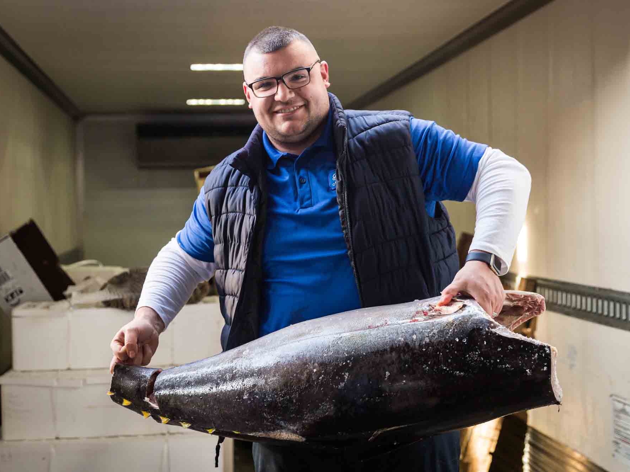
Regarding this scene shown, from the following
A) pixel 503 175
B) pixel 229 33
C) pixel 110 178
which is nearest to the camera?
pixel 503 175

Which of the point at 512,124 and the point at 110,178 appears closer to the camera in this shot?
the point at 512,124

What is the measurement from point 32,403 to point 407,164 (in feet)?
6.83

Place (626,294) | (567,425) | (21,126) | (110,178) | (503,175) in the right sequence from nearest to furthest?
1. (503,175)
2. (626,294)
3. (567,425)
4. (21,126)
5. (110,178)

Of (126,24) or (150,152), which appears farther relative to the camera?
(150,152)

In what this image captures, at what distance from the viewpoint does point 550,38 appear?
9.27 feet

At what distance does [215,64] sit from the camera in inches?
159

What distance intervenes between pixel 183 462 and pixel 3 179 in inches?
88.2

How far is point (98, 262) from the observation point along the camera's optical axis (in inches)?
169

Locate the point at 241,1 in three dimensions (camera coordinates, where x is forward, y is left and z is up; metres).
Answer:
(2.88, 0.34, 1.09)

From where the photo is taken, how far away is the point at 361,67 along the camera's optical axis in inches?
157

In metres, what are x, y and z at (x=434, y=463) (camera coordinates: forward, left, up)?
(1.16, -0.22, -0.43)

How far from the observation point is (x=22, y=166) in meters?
4.30

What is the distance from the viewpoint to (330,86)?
15.0 ft

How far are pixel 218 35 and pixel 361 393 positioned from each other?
296 centimetres

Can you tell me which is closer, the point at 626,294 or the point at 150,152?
the point at 626,294

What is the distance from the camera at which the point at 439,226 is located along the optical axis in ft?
4.00

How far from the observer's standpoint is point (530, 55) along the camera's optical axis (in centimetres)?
300

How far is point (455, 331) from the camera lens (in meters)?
0.83

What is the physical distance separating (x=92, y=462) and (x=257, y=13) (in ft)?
7.16

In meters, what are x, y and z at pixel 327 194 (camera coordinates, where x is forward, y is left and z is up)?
(1.18, -0.02, 0.08)

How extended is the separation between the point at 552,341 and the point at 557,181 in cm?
78

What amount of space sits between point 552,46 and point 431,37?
2.83 feet
